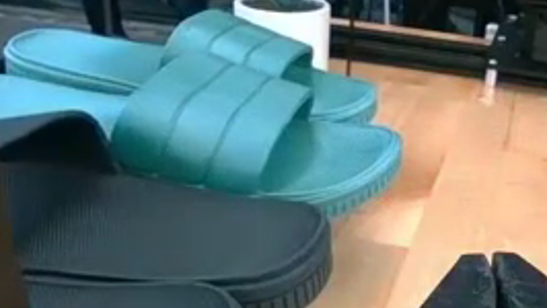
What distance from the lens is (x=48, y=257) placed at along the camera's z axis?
0.293 meters

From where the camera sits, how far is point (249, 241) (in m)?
0.296

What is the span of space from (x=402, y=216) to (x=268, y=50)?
144 mm

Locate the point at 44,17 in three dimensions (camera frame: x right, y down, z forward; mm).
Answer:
(-1114, -685, 3710)

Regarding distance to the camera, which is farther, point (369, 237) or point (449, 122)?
point (449, 122)

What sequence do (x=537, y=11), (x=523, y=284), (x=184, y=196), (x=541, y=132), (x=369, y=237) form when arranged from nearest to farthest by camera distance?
(x=523, y=284) → (x=184, y=196) → (x=369, y=237) → (x=541, y=132) → (x=537, y=11)

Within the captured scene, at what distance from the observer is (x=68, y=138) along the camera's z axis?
1.149 ft

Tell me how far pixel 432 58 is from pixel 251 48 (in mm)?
355

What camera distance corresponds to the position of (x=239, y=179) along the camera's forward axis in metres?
0.341

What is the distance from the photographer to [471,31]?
1.070 metres

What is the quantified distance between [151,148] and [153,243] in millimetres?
65

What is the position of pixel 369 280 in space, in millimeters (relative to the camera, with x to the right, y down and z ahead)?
(56, 74, 388)

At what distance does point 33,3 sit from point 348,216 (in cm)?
358.2

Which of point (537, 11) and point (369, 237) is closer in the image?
point (369, 237)

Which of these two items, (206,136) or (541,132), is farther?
(541,132)

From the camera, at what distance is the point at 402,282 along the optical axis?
0.384m

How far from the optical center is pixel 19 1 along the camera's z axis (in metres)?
3.752

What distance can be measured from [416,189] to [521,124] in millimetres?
179

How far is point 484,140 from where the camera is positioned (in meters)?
0.566

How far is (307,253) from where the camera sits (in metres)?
0.283

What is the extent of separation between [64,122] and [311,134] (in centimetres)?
13.3

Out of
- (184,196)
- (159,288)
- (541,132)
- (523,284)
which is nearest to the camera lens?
(523,284)

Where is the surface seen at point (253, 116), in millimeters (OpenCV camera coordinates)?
(-8, -20, 363)
